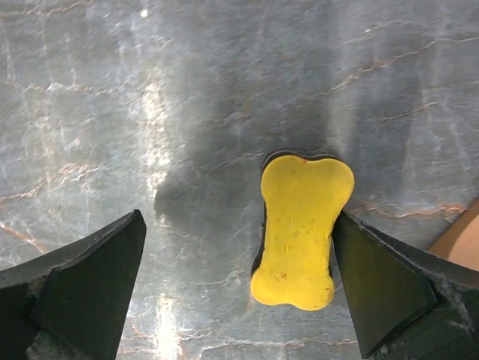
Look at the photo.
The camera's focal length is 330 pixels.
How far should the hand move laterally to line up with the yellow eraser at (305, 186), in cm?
Right: 2.7 cm.

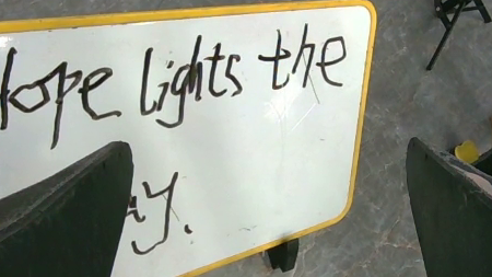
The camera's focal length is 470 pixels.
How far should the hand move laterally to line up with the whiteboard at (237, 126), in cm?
Left: 2.3 cm.

